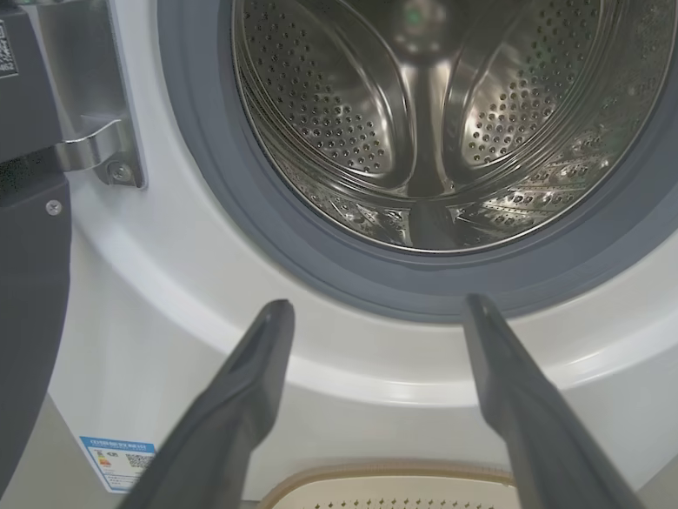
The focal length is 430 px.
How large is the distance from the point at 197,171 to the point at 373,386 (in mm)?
215

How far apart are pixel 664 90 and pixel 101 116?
325 mm

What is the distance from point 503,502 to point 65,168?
429mm

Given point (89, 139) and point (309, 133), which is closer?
point (89, 139)

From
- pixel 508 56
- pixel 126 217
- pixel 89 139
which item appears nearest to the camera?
pixel 89 139

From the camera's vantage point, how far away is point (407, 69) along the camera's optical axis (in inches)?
20.44

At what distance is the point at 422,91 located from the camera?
536 millimetres

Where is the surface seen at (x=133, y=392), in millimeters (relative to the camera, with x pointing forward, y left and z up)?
(361, 160, -108)

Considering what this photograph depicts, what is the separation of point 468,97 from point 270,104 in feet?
0.83

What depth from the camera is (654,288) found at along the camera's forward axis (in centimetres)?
28.8

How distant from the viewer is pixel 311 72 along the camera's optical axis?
20.51 inches

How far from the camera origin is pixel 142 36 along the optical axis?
20.6 centimetres

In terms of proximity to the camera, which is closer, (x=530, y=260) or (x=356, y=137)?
(x=530, y=260)

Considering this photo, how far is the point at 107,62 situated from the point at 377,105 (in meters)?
0.38

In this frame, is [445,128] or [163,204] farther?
[445,128]

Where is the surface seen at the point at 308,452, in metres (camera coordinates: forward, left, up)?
(0.401, 0.027, -0.176)

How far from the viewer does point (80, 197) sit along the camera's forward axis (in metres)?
0.26

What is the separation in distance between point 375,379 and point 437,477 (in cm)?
12.2

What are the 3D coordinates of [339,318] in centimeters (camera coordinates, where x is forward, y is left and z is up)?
(32.4, -0.1, -4.7)

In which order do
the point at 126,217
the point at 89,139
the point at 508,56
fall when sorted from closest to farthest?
1. the point at 89,139
2. the point at 126,217
3. the point at 508,56

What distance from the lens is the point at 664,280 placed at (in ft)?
0.93

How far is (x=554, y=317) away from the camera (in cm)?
31.3

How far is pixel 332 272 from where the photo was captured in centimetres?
29.9
